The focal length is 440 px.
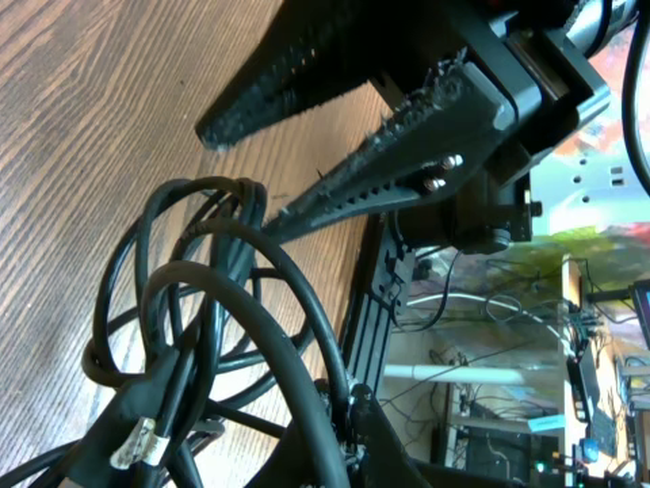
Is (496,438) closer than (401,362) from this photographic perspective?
No

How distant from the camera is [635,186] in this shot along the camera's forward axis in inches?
13.33

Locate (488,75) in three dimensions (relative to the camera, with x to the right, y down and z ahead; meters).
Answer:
(0.045, -0.047, 0.120)

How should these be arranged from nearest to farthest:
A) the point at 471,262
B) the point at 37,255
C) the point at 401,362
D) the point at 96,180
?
the point at 37,255 → the point at 96,180 → the point at 471,262 → the point at 401,362

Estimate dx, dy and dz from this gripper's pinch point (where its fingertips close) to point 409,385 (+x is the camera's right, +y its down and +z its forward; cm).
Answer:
(44.7, 71.8, 221.9)

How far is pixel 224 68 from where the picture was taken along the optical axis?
0.351 meters

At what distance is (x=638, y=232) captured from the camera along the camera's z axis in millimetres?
1307

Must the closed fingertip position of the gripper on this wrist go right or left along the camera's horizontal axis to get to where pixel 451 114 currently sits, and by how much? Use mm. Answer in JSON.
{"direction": "right", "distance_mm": 31}

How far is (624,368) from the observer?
1977 millimetres

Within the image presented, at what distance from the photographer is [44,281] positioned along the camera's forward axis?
0.791 feet

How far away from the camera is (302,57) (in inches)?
5.69

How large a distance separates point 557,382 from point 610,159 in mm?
1107

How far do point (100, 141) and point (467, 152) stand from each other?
0.231 m

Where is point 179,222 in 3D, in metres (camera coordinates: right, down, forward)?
(-0.099, -0.014, 0.308)

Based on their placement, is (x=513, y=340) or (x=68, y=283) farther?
(x=513, y=340)

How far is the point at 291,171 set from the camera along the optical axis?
401 mm

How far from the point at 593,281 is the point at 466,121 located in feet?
5.719

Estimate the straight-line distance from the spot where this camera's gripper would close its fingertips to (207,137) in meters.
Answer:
0.096

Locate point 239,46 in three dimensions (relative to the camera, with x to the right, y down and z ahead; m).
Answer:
(-0.071, -0.163, 0.366)

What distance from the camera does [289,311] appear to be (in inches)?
14.98

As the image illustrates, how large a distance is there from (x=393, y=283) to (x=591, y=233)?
1.208 m

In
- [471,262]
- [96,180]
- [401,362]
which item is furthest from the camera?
[401,362]

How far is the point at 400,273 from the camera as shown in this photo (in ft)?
1.524

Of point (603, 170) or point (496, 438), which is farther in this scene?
point (496, 438)

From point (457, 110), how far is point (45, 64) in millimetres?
243

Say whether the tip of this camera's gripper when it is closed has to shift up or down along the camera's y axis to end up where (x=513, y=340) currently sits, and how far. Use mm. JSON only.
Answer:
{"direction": "down", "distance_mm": 284}

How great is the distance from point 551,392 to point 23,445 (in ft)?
4.473
